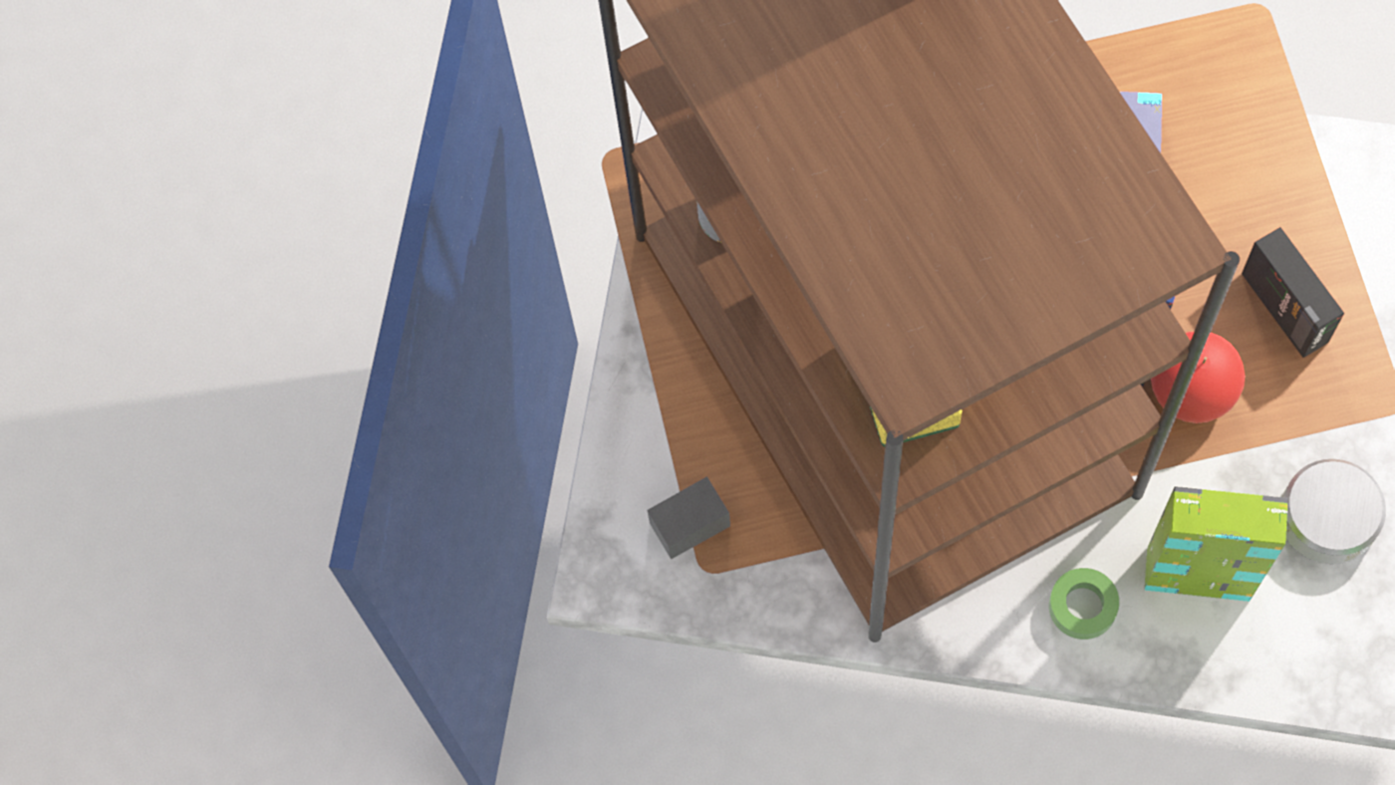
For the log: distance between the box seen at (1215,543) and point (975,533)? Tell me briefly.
approx 0.8ft

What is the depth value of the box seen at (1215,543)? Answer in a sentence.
I'd estimate 6.7ft.

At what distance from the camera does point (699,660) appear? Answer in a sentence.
The camera is 10.2ft from point (699,660).

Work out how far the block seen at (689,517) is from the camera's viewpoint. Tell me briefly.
7.2ft.

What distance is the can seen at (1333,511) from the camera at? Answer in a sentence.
The depth is 7.1ft.

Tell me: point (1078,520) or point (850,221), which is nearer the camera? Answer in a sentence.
The nearer one is point (850,221).

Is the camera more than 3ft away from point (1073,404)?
Yes.

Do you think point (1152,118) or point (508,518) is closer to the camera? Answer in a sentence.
It looks like point (1152,118) is nearer.

